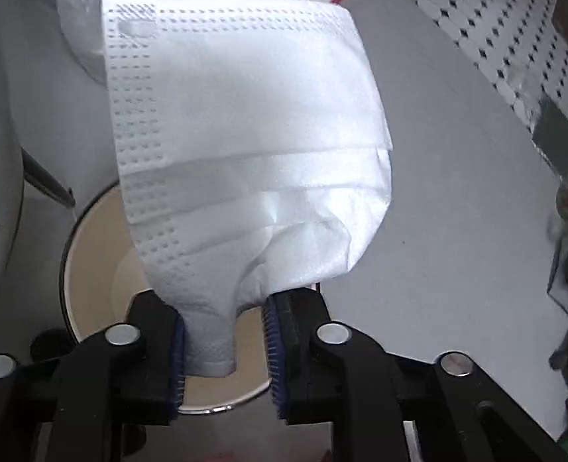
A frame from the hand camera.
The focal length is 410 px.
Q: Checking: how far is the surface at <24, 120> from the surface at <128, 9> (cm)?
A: 80.6
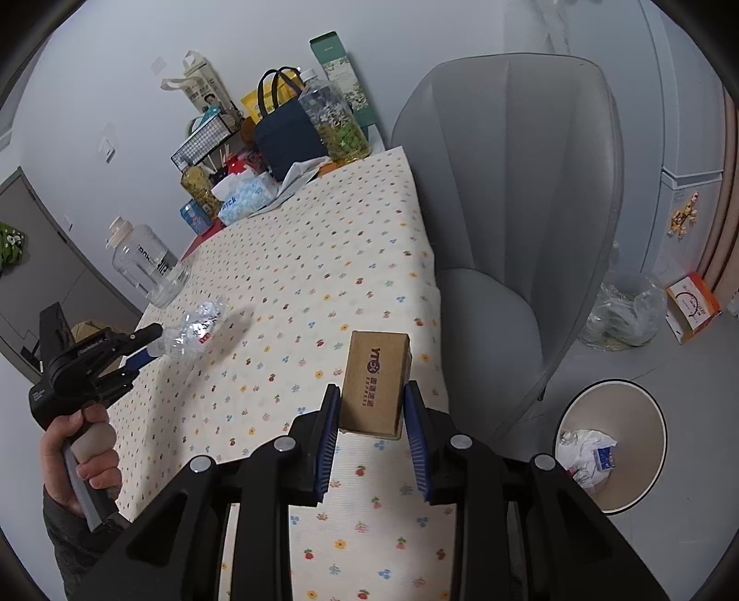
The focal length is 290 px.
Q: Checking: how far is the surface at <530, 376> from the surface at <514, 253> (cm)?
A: 23.5
